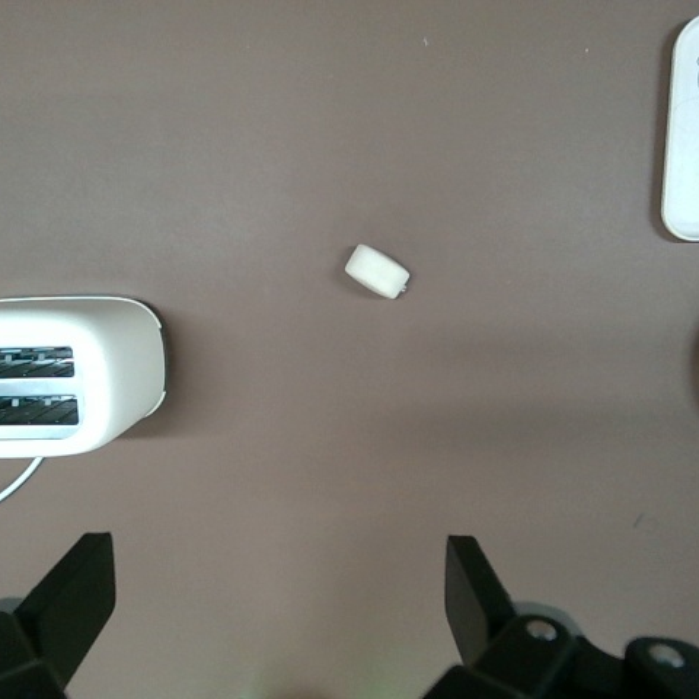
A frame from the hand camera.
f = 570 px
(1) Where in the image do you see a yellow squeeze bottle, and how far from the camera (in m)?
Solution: I can't answer that: there isn't a yellow squeeze bottle in the photo.
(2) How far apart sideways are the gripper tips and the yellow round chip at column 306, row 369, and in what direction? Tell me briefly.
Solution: I'd need a view that shows the yellow round chip, and this one doesn't.
